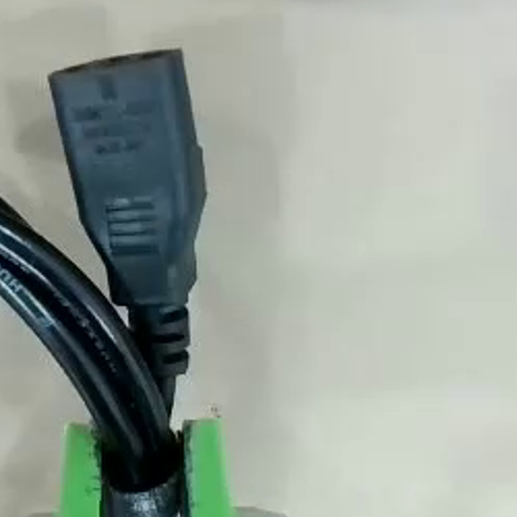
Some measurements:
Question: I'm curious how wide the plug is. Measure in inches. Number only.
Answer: 0.7

